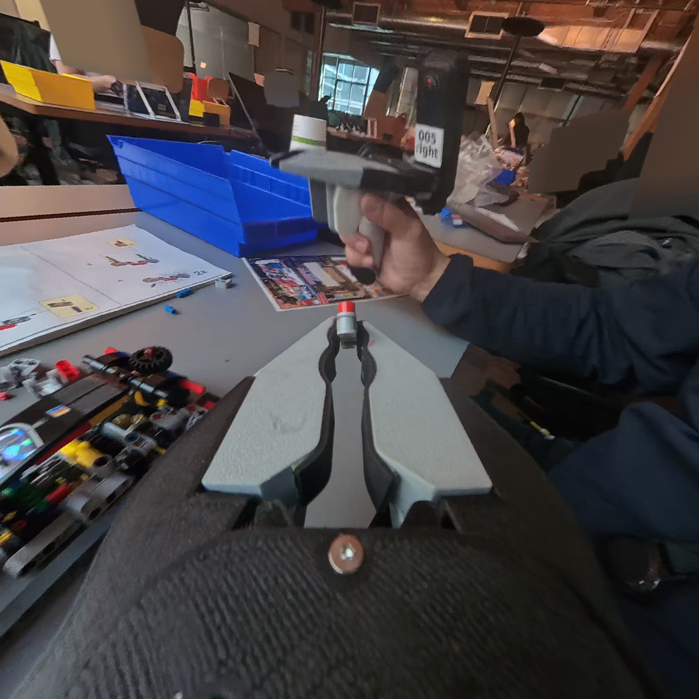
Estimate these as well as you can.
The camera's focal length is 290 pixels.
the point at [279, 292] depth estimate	37.3 centimetres
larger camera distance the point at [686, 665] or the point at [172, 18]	The point at [172, 18]
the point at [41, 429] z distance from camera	12.5 centimetres
